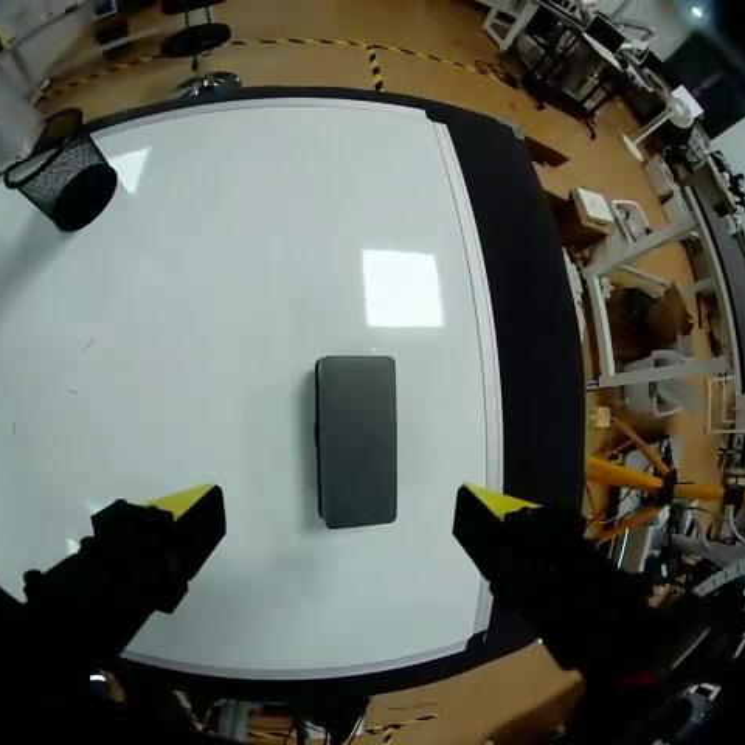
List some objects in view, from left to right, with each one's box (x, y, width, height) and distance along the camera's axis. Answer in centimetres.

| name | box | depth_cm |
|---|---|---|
| dark gray rectangular case | [315, 355, 82, 174] | 19.2 |
| cardboard box | [534, 163, 36, 50] | 91.7 |

